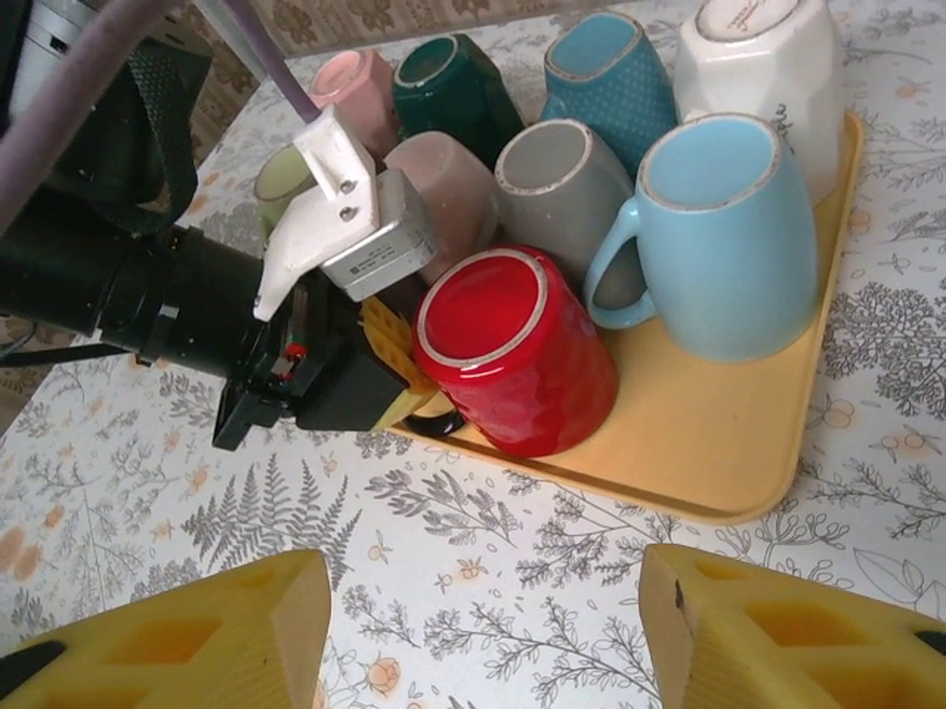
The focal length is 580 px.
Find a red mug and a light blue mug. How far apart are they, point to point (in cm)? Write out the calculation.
Red mug: pixel (510, 346), depth ≈ 25.8 cm
Light blue mug: pixel (720, 220), depth ≈ 23.5 cm
Difference across the image ≈ 9.9 cm
Depth difference = 25.8 - 23.5 = 2.3 cm
Straight-line distance = √(difference across the image² + depth difference²) = √(9.9² + 2.3²) = 10.2 cm
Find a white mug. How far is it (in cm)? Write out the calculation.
Location: (760, 58)
Edge pixels: (676, 101), (841, 101)
Size in pixels = 841 - 676 = 165 px
True size ≈ 7.9 cm
Depth = focal length · true size / size in pixels = 580 · 7.9 / 165 = 27.8 cm
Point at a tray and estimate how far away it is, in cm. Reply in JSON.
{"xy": [698, 442], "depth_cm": 28.9}
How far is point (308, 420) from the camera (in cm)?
27.6
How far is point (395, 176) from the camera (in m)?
0.225
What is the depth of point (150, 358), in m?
0.241
